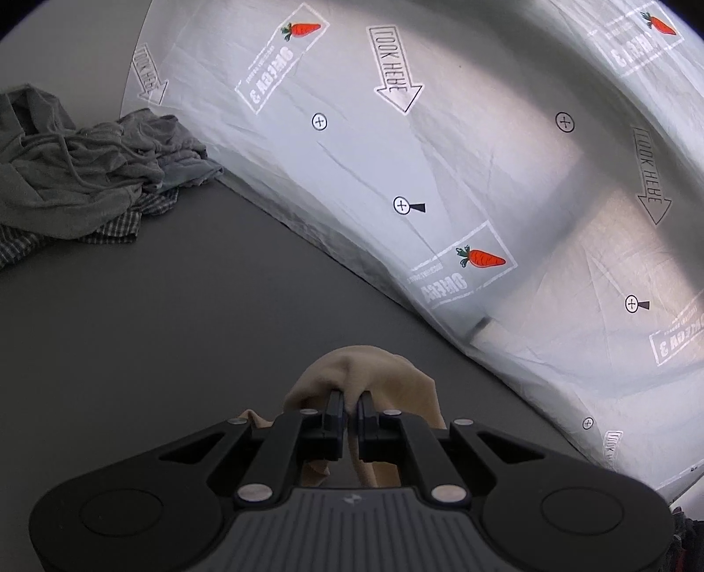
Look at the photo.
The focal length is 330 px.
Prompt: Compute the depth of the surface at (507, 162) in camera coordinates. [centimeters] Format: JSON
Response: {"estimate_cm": 36.4}

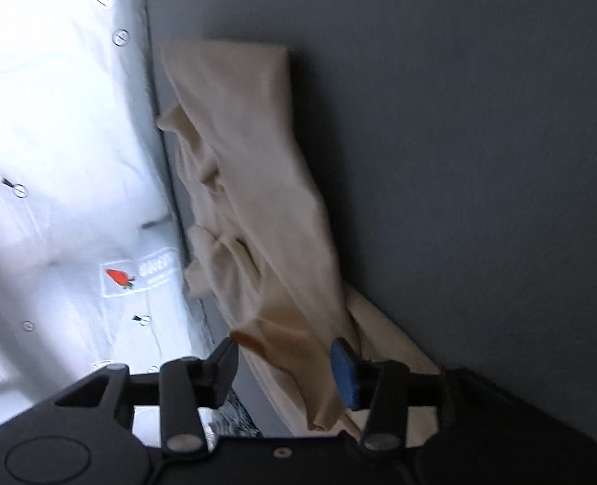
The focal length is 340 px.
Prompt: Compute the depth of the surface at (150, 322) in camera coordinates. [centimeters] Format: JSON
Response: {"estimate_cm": 69.0}

